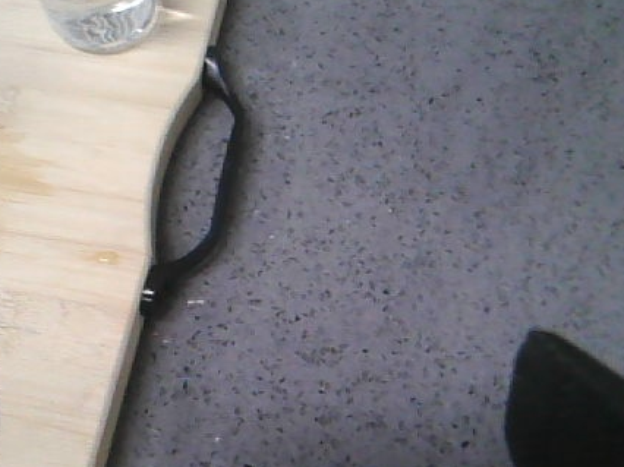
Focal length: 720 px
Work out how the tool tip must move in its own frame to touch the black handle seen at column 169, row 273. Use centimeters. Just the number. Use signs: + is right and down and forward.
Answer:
-3.2, 4.1, 12.0
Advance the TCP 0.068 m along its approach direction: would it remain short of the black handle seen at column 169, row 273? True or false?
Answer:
True
